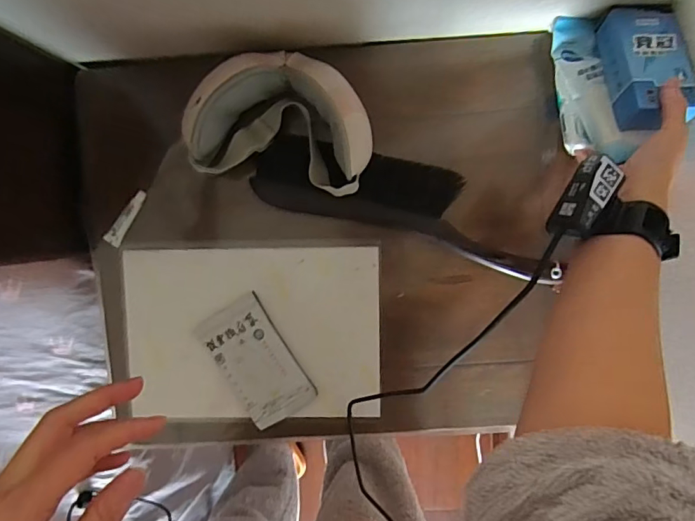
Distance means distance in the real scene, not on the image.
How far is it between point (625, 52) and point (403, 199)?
0.25 m

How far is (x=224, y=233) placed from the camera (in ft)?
1.82

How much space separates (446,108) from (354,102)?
0.13 m

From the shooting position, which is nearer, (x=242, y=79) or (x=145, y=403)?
(x=242, y=79)

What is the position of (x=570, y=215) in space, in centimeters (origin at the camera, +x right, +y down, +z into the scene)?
(17.5, -3.5, 38.1)

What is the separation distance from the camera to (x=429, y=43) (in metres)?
0.53

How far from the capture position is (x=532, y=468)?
26.0 centimetres

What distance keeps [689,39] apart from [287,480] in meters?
0.96

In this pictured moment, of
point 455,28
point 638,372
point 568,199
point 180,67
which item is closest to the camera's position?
point 638,372

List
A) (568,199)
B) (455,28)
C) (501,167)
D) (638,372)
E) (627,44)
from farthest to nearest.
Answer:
(501,167), (455,28), (627,44), (568,199), (638,372)

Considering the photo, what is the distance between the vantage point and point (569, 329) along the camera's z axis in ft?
1.17

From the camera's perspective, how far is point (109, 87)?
1.913ft

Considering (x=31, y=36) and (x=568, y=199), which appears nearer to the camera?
(x=568, y=199)

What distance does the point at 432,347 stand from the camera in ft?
1.91

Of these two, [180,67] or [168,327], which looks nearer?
[168,327]

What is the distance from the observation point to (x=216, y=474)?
998mm

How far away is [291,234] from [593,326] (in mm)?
332

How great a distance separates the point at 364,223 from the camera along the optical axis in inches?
21.91

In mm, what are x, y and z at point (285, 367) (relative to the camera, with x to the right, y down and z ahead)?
(-73, 125, 568)

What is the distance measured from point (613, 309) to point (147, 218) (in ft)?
1.56

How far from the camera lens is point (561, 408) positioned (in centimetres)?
33.2

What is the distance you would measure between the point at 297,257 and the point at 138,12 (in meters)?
0.31

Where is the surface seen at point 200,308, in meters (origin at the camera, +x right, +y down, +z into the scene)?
(-0.172, 0.056, 0.566)
